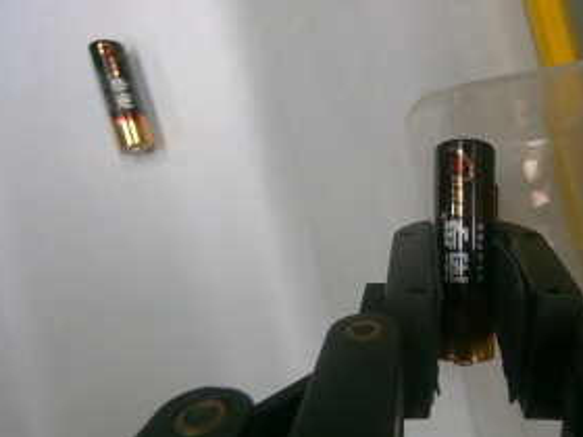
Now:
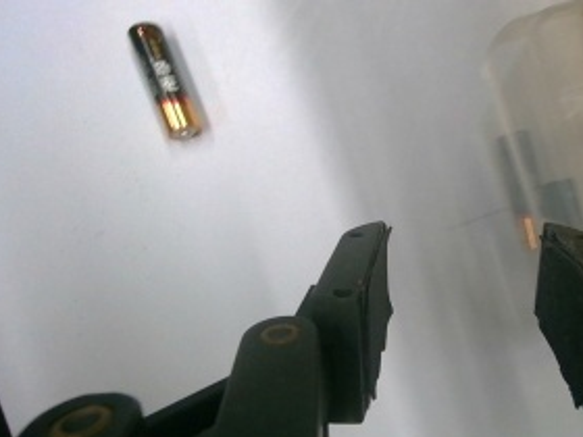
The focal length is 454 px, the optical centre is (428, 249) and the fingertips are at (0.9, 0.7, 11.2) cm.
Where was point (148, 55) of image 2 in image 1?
[106, 71]
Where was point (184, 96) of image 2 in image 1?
[139, 114]
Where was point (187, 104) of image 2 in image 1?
[141, 121]
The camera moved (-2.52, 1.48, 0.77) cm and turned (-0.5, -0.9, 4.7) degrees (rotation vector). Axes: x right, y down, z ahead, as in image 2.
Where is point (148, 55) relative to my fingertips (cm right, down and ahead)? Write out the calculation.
Match in image 1: (106, 71)
Lens distortion: small
Without the rotation = (106, 71) rotated by (0.5, 0.9, -4.7) degrees = (102, 95)
Parallax in x = 102 - 148 = -46 px
Pixels from centre = 102 - 428 = -326 px
Depth = (focal length * move right - pixels from centre * move ahead) / parallax = (454 * (-2.52) - (-326) * 0.77) / (-46) = (-1144.08 - (-251.02)) / (-46) = -893.06 / (-46) = 19.4 cm
Right of the camera ~ -12.1 cm
Down from the camera ~ -8.4 cm
From the fingertips = (right, down, depth) - fingertips = (-12.1, -8.4, 19.4) - (0.9, 0.7, 11.2) = (-13.0, -9.1, 8.2) cm
Between the fingers? no
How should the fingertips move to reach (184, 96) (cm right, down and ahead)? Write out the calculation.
Match in image 1: (139, 114)
Lens distortion: small
Without the rotation = (139, 114) rotated by (0.5, 0.9, -4.7) degrees = (138, 135)
Parallax in x = 138 - 184 = -46 px
Pixels from centre = 138 - 428 = -290 px
Depth = (focal length * move right - pixels from centre * move ahead) / parallax = (454 * (-2.52) - (-290) * 0.77) / (-46) = (-1144.08 - (-223.3)) / (-46) = -920.78 / (-46) = 20.0 cm
Right of the camera = (x - centre x) * depth / focal length = (184 - 428) * 20.0 / 454 = -10.7 cm
Down from the camera = (y - centre y) * depth / focal length = (96 - 249) * 20.0 / 454 = -6.7 cm
From the fingertips = (right, down, depth) - fingertips = (-10.7, -6.7, 20.0) - (0.9, 0.7, 11.2) = (-11.6, -7.4, 8.8) cm
Between the fingers? no
